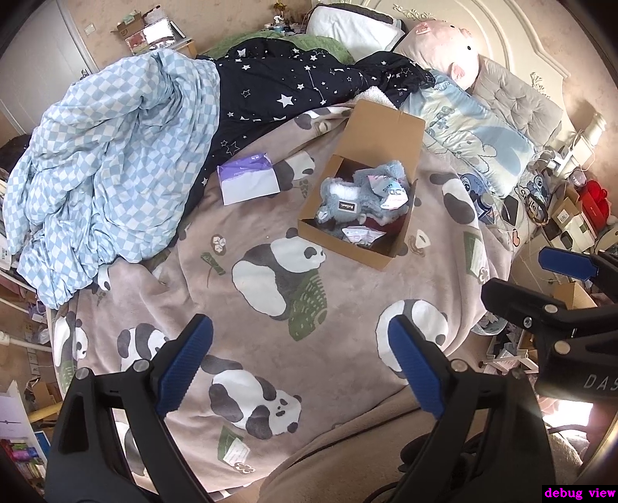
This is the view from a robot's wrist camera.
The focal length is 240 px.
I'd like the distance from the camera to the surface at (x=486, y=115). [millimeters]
approx. 537 millimetres
